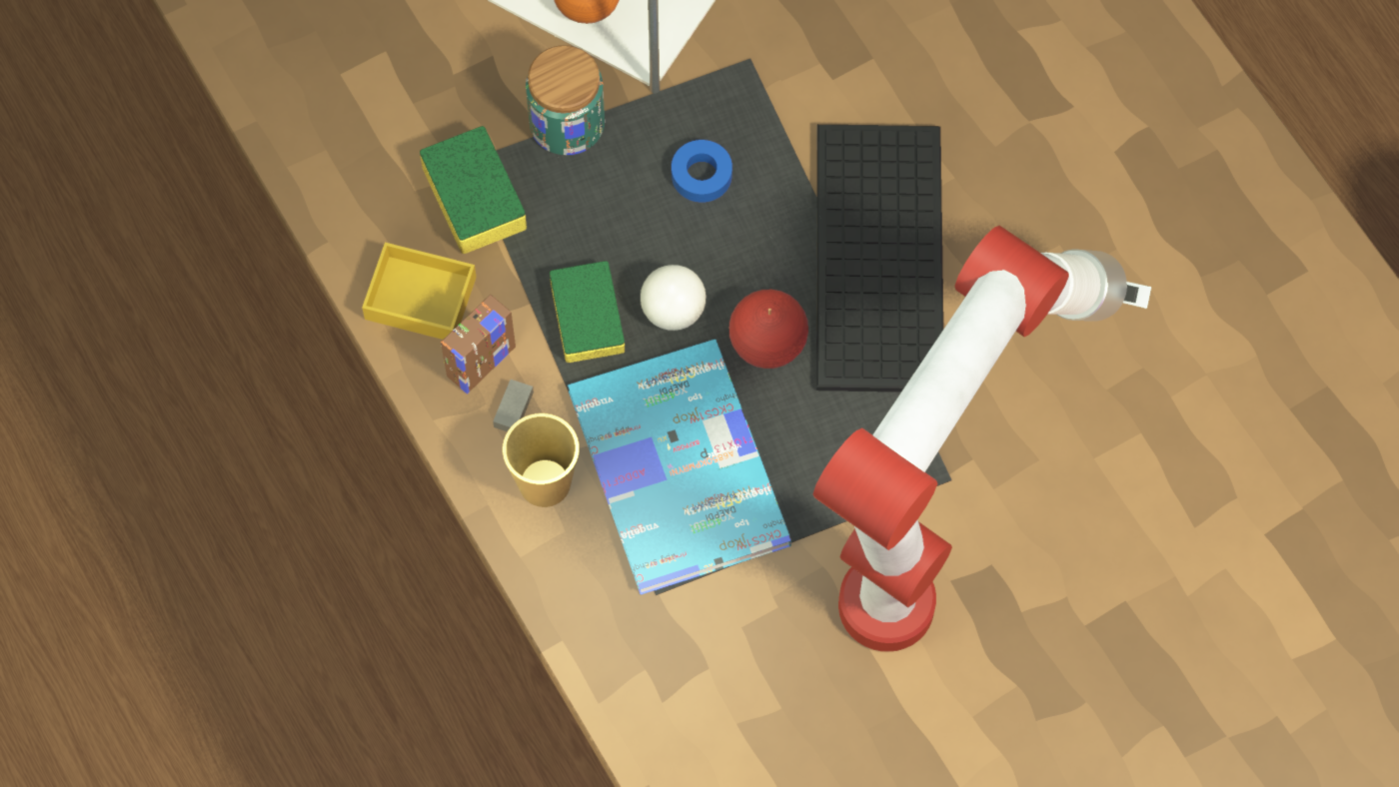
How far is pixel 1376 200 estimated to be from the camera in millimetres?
4101

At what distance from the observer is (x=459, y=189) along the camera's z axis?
3187 mm

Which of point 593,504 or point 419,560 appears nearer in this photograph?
point 593,504

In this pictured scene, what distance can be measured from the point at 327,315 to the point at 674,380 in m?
1.017

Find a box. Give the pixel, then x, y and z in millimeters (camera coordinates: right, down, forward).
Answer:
(479, 344), at (-219, -49, 3070)

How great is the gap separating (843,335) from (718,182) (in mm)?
214

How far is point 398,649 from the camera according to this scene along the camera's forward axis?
3.852m

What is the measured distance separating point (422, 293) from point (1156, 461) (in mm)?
770

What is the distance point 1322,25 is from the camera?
4204mm

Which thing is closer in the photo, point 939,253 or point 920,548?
point 920,548

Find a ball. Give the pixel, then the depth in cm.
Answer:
(673,297), 311.2 cm

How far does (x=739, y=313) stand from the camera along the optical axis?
310.7cm

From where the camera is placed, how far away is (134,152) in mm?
4123

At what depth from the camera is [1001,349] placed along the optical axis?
2780 mm

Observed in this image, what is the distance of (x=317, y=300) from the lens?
403.9 centimetres

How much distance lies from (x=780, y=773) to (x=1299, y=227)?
0.804 metres

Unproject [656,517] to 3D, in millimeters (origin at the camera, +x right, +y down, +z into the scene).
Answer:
(-43, 124, 3069)

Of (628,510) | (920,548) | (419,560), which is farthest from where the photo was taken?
(419,560)

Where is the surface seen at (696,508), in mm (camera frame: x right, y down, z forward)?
(-3, 115, 3073)
